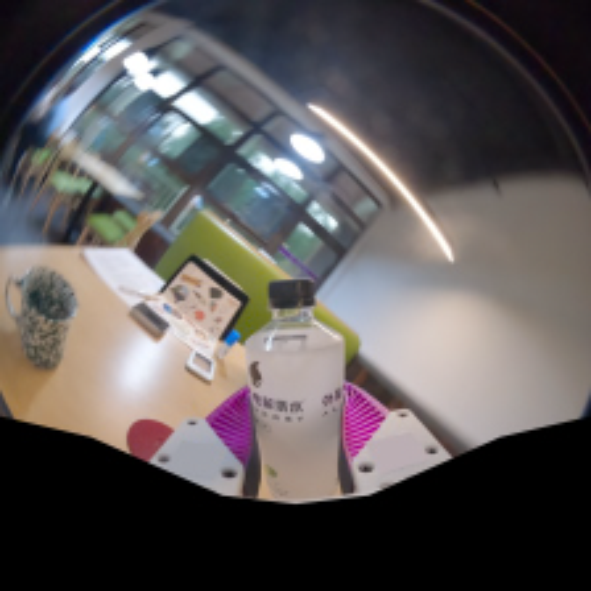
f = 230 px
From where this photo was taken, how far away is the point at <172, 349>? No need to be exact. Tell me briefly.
0.4 m, roughly.
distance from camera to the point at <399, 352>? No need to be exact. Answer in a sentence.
It's about 1.3 m away.
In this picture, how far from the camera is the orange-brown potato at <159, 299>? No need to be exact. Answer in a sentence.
I can't tell, because I don't see any orange-brown potato.
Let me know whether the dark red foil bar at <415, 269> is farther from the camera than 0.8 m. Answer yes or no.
The camera can't see the dark red foil bar from here.
